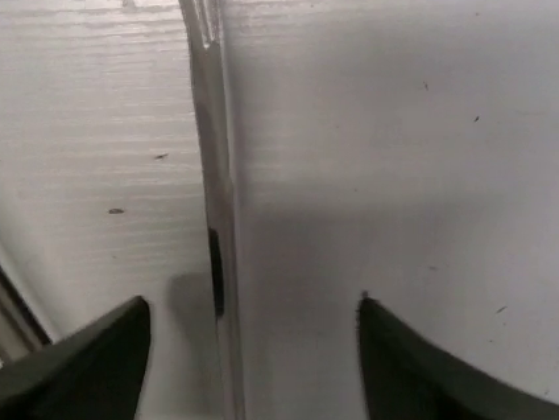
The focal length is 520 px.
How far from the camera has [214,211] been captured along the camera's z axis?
15.1 centimetres

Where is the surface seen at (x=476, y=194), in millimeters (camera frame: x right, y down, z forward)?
(56, -4, 147)

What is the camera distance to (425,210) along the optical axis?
149 mm

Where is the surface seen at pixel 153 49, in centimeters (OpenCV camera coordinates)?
(-3.3, -4.2, 13.8)

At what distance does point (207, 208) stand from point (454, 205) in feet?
0.233

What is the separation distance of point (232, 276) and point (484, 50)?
9.3 cm

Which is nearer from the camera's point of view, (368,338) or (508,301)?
(368,338)

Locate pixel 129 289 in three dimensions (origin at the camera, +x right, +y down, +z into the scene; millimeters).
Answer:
(-47, 25, 160)

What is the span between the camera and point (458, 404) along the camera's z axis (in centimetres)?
7.3

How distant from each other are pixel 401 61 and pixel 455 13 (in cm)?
1.7

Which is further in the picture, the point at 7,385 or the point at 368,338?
the point at 368,338

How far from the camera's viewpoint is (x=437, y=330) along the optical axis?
162mm

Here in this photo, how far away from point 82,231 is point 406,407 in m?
0.108

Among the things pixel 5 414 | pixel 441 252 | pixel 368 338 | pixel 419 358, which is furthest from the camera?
pixel 441 252

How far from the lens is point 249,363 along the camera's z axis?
0.549 feet

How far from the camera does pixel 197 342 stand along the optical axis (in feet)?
0.543

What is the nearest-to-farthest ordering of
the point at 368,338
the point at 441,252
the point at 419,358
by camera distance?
1. the point at 419,358
2. the point at 368,338
3. the point at 441,252

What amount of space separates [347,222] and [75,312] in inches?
3.58

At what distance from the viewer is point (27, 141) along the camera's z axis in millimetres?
147

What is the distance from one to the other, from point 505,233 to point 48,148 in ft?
0.439

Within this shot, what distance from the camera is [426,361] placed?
0.095 meters

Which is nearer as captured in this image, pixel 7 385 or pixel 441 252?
pixel 7 385

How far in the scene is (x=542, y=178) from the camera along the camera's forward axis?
0.477 feet
